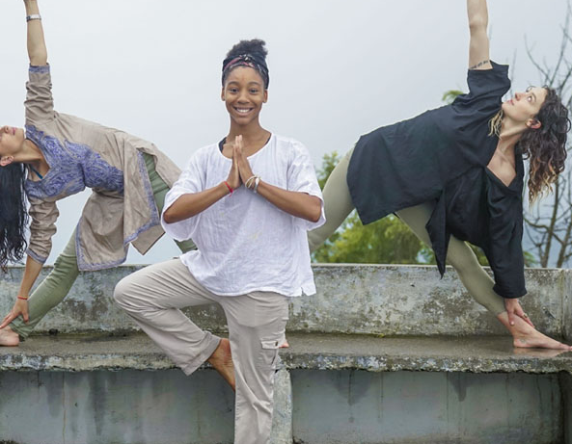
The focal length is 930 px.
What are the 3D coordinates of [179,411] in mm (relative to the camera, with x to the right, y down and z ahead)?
(-593, 1062, 5206)

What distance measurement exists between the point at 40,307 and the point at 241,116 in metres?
1.79

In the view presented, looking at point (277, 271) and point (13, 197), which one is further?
point (13, 197)

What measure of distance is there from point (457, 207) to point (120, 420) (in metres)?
2.20

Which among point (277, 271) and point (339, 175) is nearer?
point (277, 271)

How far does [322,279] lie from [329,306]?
0.16m

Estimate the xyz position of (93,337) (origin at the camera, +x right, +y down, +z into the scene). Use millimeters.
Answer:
(-1086, 652, 5219)

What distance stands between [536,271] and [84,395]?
8.76ft

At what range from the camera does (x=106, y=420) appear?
5194 millimetres

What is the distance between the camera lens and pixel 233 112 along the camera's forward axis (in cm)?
385

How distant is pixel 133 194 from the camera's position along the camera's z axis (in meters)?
4.67

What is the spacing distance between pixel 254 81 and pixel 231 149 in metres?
0.30

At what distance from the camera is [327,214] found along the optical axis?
478 centimetres

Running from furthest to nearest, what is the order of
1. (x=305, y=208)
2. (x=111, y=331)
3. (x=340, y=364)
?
1. (x=111, y=331)
2. (x=340, y=364)
3. (x=305, y=208)

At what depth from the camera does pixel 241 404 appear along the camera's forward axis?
12.9 ft

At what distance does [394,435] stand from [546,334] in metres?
1.04

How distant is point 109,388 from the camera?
17.0 feet

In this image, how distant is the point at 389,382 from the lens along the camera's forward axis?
5248mm

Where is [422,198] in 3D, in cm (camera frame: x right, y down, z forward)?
(67, -11, 464)

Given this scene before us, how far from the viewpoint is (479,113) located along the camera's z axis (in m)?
4.59

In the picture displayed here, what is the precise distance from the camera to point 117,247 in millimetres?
4794

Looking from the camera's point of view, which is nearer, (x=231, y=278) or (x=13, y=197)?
(x=231, y=278)

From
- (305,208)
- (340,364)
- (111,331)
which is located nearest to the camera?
(305,208)
